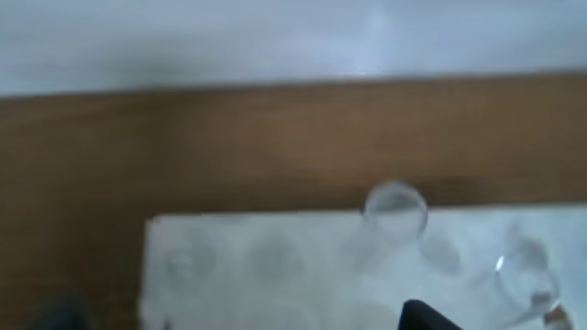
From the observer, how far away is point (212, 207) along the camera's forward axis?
0.272 m

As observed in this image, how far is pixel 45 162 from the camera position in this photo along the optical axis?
274 mm

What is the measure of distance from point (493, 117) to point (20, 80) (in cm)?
30.4

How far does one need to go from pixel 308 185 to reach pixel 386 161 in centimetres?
5.2

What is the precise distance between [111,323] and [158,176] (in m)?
0.085

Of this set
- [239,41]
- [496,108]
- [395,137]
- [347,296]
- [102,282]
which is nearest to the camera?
[347,296]

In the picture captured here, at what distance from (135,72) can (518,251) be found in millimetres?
230

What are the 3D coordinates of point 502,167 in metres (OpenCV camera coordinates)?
(0.125, 0.001, 0.311)

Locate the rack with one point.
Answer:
(394,306)

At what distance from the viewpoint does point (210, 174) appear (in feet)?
0.926

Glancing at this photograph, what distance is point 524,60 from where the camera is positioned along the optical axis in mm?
346

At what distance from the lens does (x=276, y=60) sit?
30.5 cm

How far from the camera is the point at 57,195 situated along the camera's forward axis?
0.264m

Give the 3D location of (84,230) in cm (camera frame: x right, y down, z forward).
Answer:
(-11.4, 3.6, 25.6)

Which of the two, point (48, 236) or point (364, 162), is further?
point (364, 162)

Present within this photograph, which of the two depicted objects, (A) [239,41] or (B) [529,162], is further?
(B) [529,162]

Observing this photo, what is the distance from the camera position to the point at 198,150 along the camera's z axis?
29.0 centimetres

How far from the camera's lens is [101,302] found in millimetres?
238
